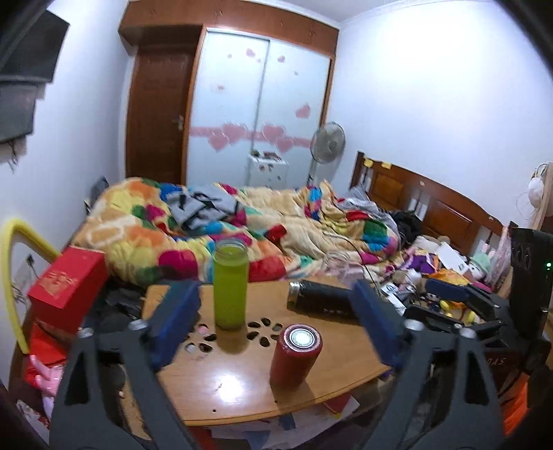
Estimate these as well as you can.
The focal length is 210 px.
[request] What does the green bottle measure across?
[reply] ~2.3 inches
